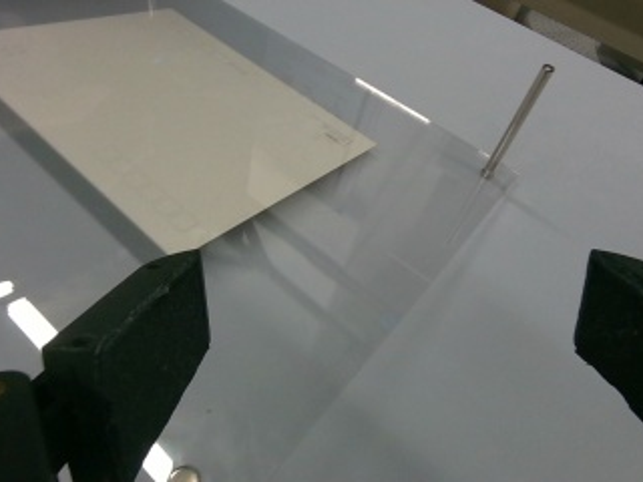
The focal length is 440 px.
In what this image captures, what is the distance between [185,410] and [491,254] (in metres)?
0.15

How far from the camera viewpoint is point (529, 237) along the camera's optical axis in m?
0.22

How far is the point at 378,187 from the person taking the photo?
0.753 feet

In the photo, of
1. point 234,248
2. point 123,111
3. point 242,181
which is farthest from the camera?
point 123,111

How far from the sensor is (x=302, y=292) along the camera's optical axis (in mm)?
182

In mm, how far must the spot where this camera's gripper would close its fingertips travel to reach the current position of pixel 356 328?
69

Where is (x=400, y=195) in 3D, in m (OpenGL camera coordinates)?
(0.042, 0.024, -0.228)

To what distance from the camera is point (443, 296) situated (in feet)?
0.62

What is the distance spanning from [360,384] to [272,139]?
5.61 inches

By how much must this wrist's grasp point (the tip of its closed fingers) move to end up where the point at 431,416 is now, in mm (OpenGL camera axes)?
(22, -57, -44)

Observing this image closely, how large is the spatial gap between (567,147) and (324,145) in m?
0.17

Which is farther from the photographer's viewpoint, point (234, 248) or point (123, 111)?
point (123, 111)

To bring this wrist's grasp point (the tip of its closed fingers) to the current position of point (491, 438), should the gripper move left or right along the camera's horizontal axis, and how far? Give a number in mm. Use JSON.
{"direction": "right", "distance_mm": 44}

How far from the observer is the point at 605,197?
25.4 cm

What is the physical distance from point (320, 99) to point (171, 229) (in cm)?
13.3

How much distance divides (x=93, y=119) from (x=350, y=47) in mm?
185

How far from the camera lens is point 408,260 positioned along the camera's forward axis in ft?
0.66

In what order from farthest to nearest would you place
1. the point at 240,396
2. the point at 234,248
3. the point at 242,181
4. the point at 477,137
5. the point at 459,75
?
1. the point at 459,75
2. the point at 477,137
3. the point at 242,181
4. the point at 234,248
5. the point at 240,396

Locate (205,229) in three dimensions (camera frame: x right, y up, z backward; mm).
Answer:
(-50, 5, -196)

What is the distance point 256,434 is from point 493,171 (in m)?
0.19

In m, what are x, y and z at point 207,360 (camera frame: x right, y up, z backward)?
(-0.040, -0.043, -0.159)

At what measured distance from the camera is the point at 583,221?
0.24m

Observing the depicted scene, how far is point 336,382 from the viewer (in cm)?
15.9

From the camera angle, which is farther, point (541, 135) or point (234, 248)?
point (541, 135)

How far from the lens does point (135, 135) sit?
23.0 centimetres

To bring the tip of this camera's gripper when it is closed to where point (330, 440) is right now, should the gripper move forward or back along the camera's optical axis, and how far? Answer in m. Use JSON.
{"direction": "forward", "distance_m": 0.035}

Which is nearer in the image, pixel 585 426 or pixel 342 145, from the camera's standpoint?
pixel 585 426
